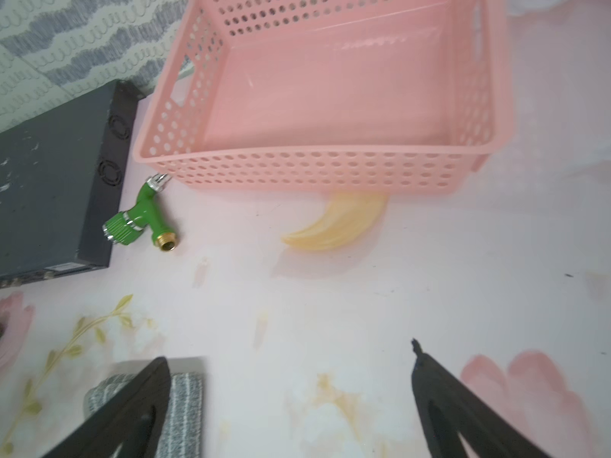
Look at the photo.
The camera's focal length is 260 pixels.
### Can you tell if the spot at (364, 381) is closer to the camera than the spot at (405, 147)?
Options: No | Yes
No

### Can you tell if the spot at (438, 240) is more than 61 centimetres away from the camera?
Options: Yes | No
No

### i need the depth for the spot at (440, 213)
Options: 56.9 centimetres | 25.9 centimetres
25.9 centimetres

